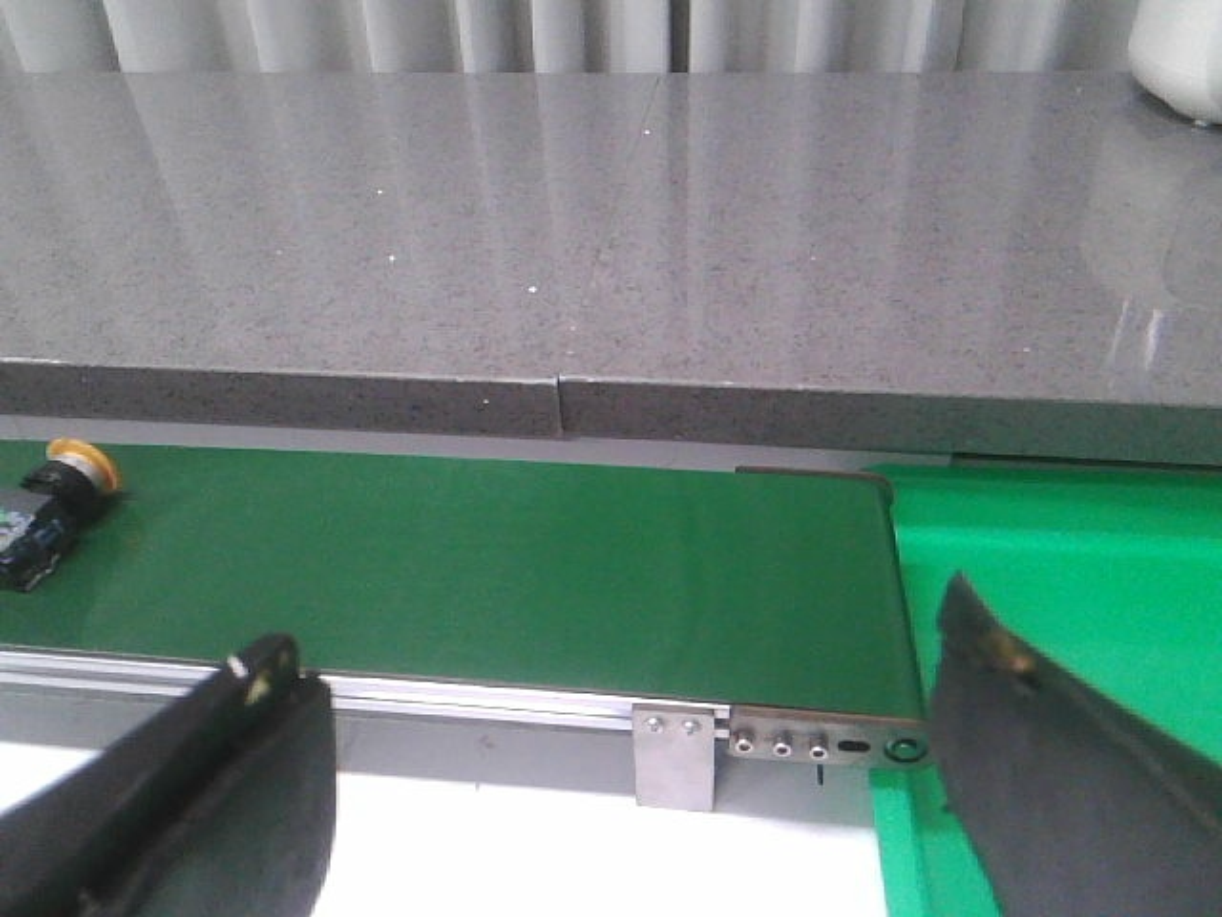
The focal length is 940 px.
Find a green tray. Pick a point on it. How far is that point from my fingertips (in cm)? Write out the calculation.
Where the fingertips would meet: pixel (628, 694), depth ≈ 11.7 cm
Green tray: pixel (575, 577), depth ≈ 43.4 cm
Forward = object depth − fingertip depth = 43.4 − 11.7 = 31.7 cm
Right of the fingertips ≈ -1.6 cm
Down from the fingertips ≈ 3.3 cm
Total distance = √(forward² + right² + down²) = √(31.7² + (-1.6)² + 3.3²) = 31.9 cm
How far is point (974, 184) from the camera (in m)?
0.731
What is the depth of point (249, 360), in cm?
55.6
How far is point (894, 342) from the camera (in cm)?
54.3
